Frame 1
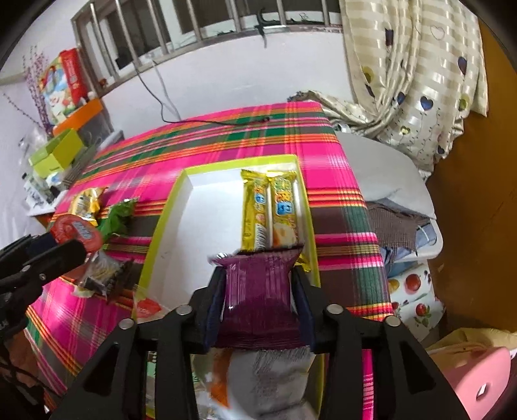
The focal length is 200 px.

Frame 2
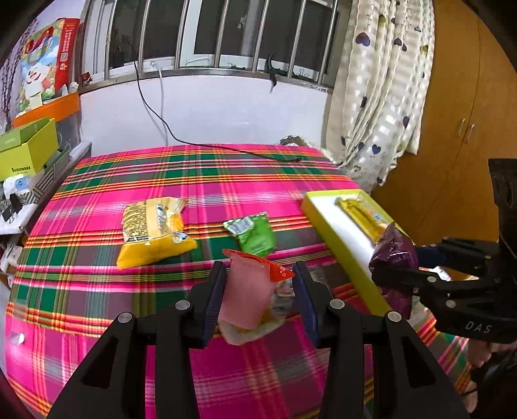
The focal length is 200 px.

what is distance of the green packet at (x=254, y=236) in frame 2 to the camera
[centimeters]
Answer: Around 24.5 centimeters.
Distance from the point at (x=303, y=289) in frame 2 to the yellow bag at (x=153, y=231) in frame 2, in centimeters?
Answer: Around 18.5 centimeters.
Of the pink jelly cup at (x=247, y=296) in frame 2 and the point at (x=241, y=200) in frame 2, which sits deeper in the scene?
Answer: The point at (x=241, y=200) in frame 2.
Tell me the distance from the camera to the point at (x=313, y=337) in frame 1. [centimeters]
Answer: Around 6.4 centimeters.
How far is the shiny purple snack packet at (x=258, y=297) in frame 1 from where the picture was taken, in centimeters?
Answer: Around 9.7 centimeters.
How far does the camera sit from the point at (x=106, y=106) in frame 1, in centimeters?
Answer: Around 61.2 centimeters.
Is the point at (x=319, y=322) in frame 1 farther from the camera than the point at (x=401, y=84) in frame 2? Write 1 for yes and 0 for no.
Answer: 0
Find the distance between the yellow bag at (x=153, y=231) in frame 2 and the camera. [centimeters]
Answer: Around 20.9 centimeters.
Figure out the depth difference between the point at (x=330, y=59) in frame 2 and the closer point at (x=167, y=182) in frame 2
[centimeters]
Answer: Around 26.5 centimeters.
